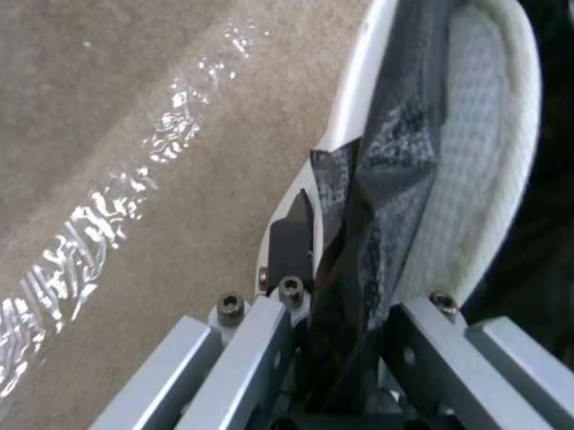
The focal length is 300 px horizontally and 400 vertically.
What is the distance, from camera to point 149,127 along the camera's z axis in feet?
1.039

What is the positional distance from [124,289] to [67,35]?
0.667ft

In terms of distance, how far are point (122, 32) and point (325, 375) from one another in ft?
1.165

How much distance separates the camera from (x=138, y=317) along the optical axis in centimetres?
27.3

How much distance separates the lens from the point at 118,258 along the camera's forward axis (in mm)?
278

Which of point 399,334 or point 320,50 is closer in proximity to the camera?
point 399,334

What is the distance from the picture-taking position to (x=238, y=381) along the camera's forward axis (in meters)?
0.068

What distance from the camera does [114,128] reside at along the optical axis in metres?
0.303

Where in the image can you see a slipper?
[480,172]

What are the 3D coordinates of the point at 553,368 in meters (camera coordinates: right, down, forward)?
(0.063, 0.027, 0.071)

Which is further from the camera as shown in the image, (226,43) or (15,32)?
(226,43)

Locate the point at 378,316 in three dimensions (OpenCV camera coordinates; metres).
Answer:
(0.026, 0.022, 0.086)

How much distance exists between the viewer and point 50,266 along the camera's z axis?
25.7cm

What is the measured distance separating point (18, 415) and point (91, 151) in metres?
0.173

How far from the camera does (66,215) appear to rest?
27.0cm

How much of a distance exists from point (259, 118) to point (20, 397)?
0.969 ft

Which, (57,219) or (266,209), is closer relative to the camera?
(57,219)

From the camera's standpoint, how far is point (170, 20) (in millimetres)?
353
